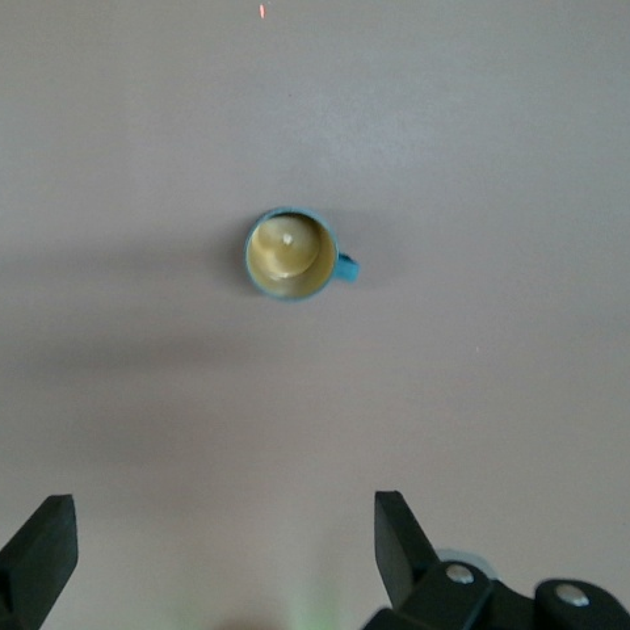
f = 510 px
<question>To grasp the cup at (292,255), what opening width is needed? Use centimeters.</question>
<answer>I'd put it at 10 centimeters.</answer>
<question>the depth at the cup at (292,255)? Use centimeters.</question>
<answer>53 centimeters or so.</answer>
